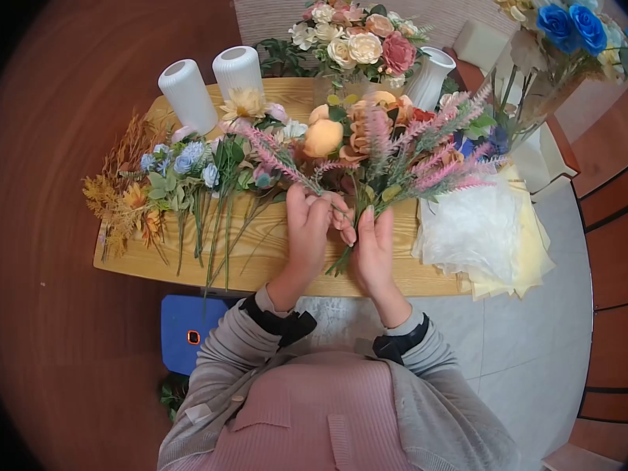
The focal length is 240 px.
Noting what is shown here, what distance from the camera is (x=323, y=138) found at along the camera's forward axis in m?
0.234

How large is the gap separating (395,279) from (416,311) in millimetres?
95

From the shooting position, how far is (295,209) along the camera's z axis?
1.004ft

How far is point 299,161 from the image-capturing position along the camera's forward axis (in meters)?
0.384

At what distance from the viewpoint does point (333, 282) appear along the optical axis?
425 mm

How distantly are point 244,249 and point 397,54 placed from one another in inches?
17.11

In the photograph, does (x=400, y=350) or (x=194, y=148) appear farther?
(x=194, y=148)

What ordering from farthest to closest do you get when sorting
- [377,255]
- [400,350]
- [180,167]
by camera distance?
[180,167] > [400,350] > [377,255]

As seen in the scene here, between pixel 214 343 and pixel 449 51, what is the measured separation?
6.149 ft

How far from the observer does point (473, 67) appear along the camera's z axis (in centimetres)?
98.5

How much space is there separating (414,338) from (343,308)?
255 millimetres

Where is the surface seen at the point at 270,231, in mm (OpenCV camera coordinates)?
(-83, -7, 458)

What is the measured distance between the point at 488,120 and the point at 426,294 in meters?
0.394

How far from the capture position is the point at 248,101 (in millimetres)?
398

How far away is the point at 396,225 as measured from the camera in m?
0.463

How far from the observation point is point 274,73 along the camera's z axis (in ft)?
4.400

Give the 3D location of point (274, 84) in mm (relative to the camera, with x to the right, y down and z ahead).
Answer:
(-119, -422, 574)

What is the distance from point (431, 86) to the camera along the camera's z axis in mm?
376

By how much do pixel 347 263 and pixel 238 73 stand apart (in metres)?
0.416

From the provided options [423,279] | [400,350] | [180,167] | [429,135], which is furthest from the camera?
[423,279]

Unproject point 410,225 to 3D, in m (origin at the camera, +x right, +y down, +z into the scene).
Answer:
(0.195, -0.022, 0.463)

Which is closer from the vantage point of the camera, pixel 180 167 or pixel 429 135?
pixel 429 135
